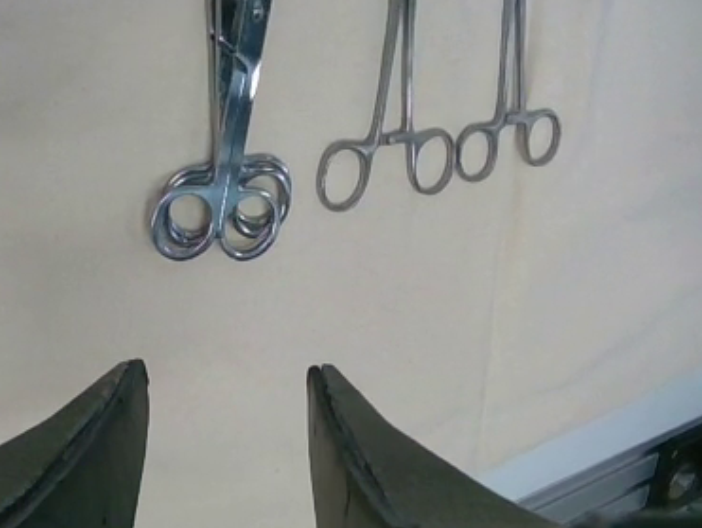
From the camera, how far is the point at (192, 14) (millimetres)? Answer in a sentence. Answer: That's 244 mm.
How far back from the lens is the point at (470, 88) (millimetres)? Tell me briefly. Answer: Around 327 mm.
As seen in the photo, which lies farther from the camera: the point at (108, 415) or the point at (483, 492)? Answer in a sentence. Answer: I'd go with the point at (108, 415).
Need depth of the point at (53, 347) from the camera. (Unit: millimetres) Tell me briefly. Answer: Approximately 253 mm.
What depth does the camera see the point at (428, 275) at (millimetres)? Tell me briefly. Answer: Somewhere near 352 mm.
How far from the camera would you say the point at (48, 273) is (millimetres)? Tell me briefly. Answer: Depth: 243 mm.
